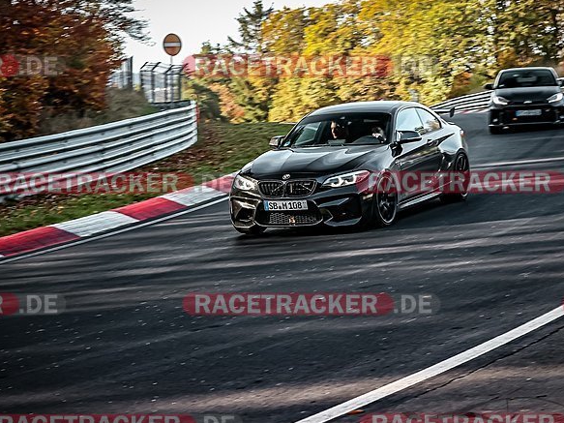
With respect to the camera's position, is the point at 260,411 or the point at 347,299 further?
the point at 347,299

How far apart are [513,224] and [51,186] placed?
29.5 feet

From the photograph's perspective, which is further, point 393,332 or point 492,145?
point 492,145

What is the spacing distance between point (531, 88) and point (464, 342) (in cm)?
1824

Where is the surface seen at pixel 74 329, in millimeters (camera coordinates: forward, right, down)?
(8245, -1731, 987)

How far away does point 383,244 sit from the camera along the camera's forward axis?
36.0ft

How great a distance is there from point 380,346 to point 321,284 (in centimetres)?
225

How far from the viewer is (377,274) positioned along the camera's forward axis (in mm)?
9437

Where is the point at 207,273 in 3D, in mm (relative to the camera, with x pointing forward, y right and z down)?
(10244, -776, 646)

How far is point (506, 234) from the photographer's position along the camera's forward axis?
11.1 meters

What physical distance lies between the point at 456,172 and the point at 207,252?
163 inches

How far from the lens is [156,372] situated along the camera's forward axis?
6.78 meters

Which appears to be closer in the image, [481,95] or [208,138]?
[208,138]

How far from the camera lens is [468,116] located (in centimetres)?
3384

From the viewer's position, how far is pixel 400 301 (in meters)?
8.30

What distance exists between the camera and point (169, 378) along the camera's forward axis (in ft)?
21.7

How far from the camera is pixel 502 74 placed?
82.2ft

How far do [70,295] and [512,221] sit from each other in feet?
17.8

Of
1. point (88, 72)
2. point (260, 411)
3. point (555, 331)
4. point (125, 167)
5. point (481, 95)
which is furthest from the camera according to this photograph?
point (481, 95)

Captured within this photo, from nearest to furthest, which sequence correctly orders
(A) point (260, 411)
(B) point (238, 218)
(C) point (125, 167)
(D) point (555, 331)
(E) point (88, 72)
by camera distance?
1. (A) point (260, 411)
2. (D) point (555, 331)
3. (B) point (238, 218)
4. (C) point (125, 167)
5. (E) point (88, 72)

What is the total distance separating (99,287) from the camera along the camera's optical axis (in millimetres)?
10005

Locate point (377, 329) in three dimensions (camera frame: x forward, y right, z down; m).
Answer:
(7.48, 0.73, 0.90)

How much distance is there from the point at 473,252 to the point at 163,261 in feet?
11.5
